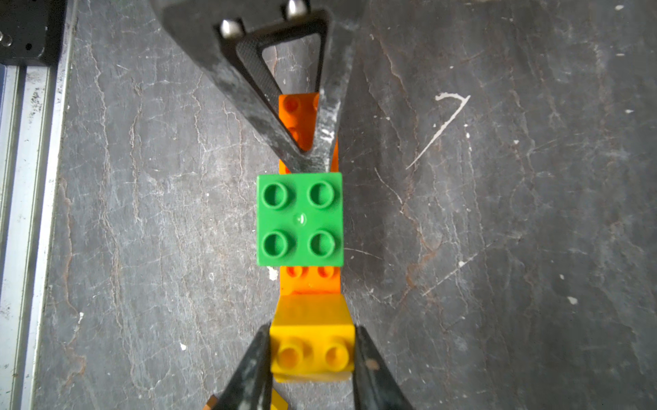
(1) Estimate how far from the lens point (153, 98) is.
A: 100 millimetres B: 367 millimetres C: 192 millimetres D: 52 millimetres
Solution: C: 192 millimetres
(2) How far away from the viewer does point (454, 344) sit?
A: 103 millimetres B: 167 millimetres
Solution: B: 167 millimetres
(3) What distance is point (489, 85) from the camera at?
A: 173 millimetres B: 834 millimetres C: 79 millimetres D: 380 millimetres
Solution: A: 173 millimetres
(4) Please compute the straight-line distance between point (489, 85) and the yellow sloped brick at (312, 319).
A: 286 millimetres B: 201 millimetres
Solution: B: 201 millimetres
